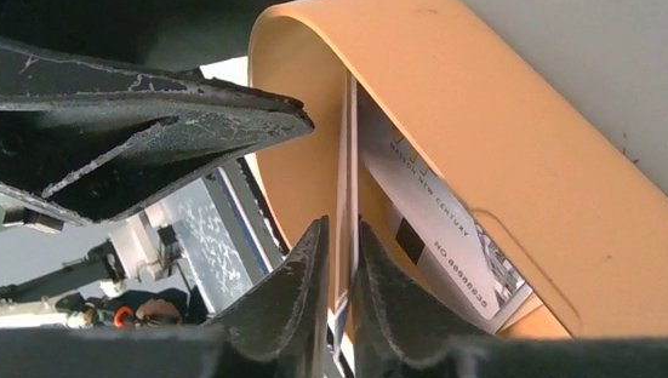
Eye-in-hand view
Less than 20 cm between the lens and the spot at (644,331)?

Yes

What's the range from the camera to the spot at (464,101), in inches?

About 4.0 in from the camera.

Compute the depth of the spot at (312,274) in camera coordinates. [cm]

10.1 cm or so.

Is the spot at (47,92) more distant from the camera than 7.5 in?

No

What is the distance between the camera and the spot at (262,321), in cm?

7.9 cm, roughly.

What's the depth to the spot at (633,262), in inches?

Maybe 3.5 in.

